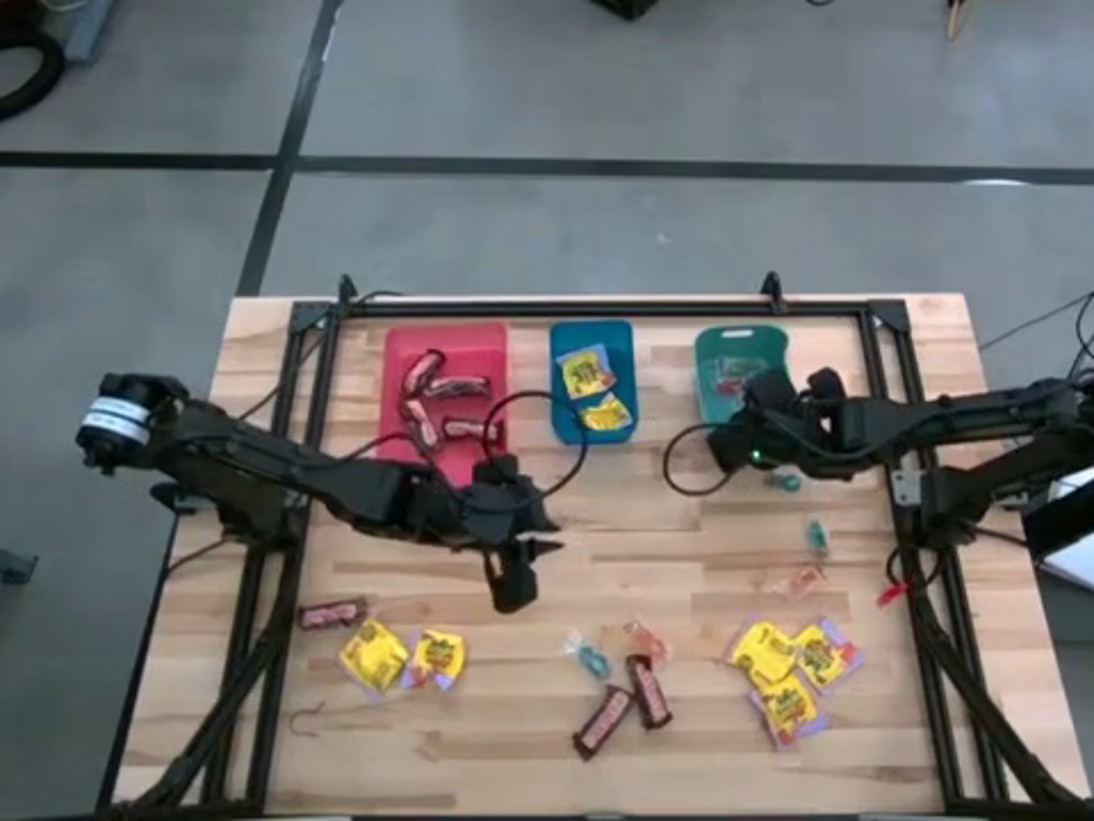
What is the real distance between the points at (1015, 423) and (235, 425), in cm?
73.9
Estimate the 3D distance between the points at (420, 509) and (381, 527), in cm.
4.2
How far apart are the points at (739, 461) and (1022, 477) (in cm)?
31.2
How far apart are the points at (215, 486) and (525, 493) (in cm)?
35.2
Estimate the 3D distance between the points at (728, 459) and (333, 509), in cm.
47.7
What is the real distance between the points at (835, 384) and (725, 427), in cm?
15.0
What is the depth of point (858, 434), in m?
0.761
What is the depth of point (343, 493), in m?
0.725
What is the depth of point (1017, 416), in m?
0.690
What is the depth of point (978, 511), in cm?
87.7
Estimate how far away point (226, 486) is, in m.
0.841
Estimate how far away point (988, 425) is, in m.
0.701
